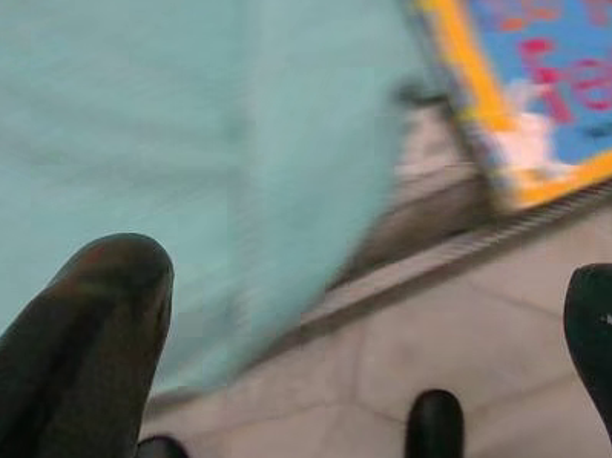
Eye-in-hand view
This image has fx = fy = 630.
> Report the point-to-point distance between pixel column 108, row 103 and pixel column 57, row 331. (in m) Return JSON.
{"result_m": 0.190}
> Report the point-to-point distance between pixel column 241, row 282 and pixel column 9, row 196. (in m) Return JSON.
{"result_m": 0.092}
> Report the point-to-point distance between pixel column 270, row 405 and pixel column 516, row 327. (in m) Return JSON.
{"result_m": 0.286}
> What's the range from the camera to pixel column 108, row 103? (in m) Return JSON.
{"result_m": 0.244}
> How far does pixel column 516, row 327 lie from the point of view of this shot? (in m) Return JSON.
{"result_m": 0.695}
